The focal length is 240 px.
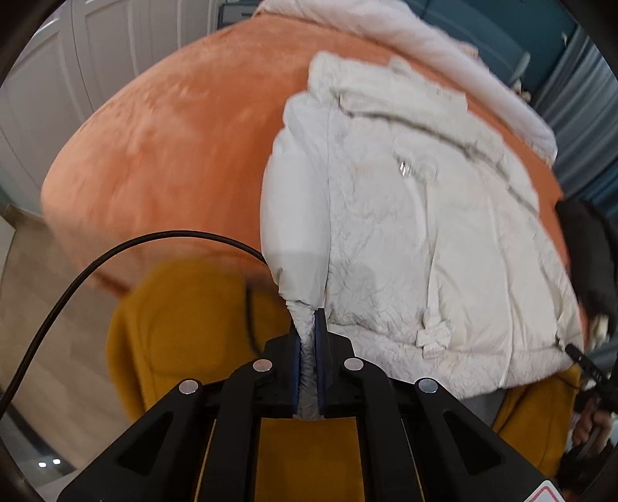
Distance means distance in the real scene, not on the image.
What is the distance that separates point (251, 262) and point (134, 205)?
136 millimetres

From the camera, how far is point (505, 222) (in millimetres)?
264

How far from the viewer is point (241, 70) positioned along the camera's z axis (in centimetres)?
32.7

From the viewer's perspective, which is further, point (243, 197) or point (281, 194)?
point (243, 197)

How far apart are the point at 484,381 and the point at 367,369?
177 mm

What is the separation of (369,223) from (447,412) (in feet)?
0.525

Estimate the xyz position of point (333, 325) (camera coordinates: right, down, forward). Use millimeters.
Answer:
(15, 44, 155)

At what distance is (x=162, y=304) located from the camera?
150mm

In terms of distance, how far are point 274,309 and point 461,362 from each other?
16.5 centimetres

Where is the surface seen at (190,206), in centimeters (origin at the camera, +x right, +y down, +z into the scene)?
(-11.1, -4.8, 19.7)

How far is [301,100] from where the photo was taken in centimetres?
23.9

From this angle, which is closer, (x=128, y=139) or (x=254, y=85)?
(x=128, y=139)

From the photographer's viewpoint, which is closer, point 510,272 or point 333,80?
point 510,272

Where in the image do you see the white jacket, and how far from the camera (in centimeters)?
(406, 231), 20.0 centimeters

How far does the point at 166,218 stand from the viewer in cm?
18.8

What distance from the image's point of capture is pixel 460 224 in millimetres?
231

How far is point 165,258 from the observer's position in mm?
177

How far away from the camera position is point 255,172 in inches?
8.96
